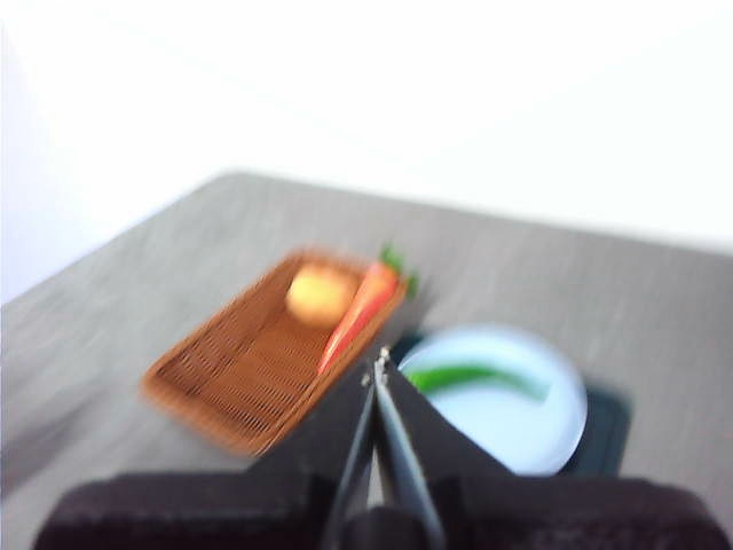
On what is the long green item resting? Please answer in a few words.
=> On a white plate
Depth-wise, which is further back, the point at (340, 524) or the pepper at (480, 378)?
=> pepper at (480, 378)
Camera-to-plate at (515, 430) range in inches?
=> 20.4
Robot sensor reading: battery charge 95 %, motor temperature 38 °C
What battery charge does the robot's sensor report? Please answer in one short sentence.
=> The reported battery charge is 95 %.
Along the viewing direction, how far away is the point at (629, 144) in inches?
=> 27.4
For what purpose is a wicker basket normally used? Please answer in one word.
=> Storage
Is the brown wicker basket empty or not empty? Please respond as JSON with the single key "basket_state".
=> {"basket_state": "not empty"}
